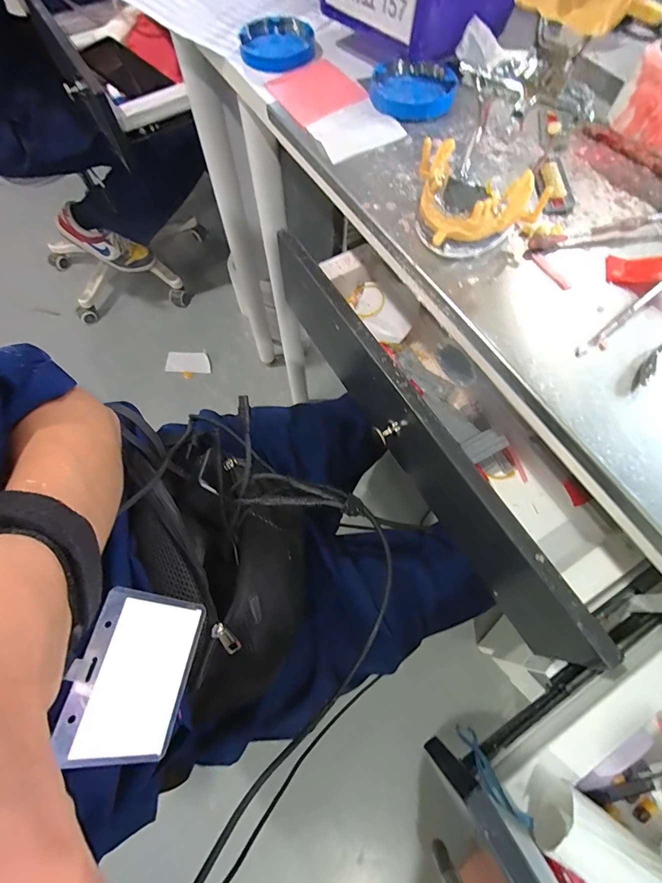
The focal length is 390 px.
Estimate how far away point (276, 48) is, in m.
0.404
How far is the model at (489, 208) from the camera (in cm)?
28.8
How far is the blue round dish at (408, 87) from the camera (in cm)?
36.7
